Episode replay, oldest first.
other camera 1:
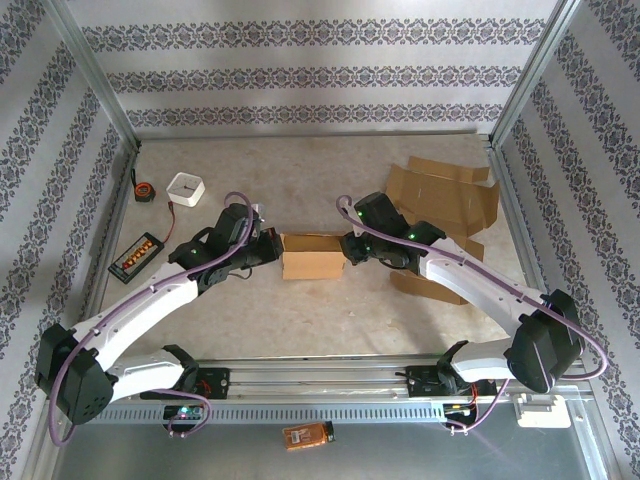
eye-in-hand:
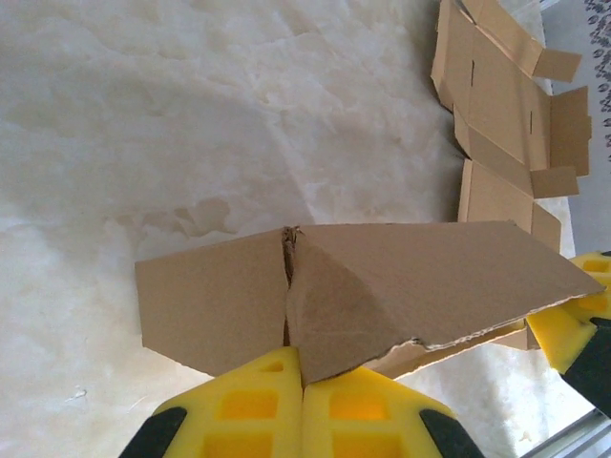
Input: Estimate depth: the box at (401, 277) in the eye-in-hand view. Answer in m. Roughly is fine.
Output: It's about 0.09 m away.
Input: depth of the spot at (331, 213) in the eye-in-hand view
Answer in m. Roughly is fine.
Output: The spot at (331, 213) in the eye-in-hand view sits about 0.32 m away.
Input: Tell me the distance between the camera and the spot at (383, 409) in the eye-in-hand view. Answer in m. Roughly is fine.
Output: Around 0.07 m.
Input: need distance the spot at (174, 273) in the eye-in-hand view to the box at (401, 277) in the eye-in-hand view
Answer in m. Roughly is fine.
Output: Around 0.12 m, point to point.
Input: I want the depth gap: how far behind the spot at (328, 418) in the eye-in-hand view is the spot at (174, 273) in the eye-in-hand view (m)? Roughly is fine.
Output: My estimate is 0.12 m.
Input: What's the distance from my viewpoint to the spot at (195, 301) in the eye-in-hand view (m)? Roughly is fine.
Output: The depth is 0.16 m.
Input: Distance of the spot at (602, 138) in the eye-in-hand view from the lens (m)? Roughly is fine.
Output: Around 0.61 m.
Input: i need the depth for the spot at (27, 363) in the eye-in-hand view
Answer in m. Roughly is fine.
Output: The depth is 0.20 m.
